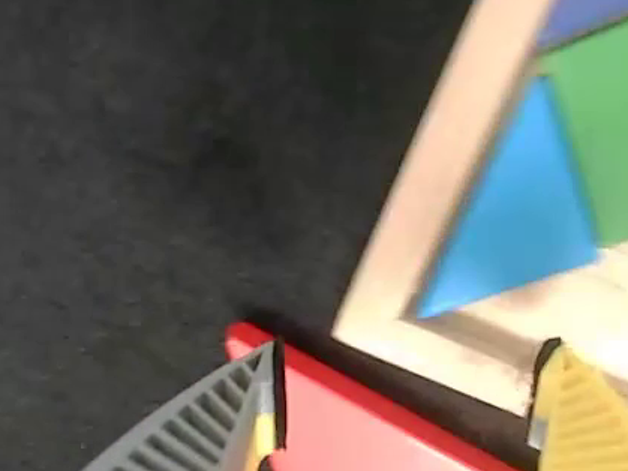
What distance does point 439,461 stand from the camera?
141 millimetres

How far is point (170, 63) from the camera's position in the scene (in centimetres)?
13.3

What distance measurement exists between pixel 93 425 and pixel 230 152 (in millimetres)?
79

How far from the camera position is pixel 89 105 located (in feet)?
0.458

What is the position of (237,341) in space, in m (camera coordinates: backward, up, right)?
(-0.139, -0.022, -0.016)

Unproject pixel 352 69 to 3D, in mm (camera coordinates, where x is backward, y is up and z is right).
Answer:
(-124, 30, 7)

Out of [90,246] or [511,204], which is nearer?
[511,204]

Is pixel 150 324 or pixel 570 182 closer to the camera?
pixel 570 182

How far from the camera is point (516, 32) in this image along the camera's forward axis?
0.368 ft

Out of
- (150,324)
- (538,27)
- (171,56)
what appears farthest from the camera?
(150,324)

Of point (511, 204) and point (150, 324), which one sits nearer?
point (511, 204)

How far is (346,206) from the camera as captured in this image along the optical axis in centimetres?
13.3

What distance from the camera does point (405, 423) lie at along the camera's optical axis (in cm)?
14.2

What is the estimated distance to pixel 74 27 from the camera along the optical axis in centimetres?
13.5

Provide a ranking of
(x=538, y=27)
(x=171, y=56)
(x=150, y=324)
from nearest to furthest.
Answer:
(x=538, y=27) → (x=171, y=56) → (x=150, y=324)

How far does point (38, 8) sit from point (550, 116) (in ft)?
0.323

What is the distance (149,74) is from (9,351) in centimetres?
7.8

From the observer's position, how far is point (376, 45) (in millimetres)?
122

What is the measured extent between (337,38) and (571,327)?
70mm

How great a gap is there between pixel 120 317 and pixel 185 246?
2.5 cm

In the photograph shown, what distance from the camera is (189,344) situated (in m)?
0.153

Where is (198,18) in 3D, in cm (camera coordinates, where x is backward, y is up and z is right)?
(-12.8, 4.0, -2.1)
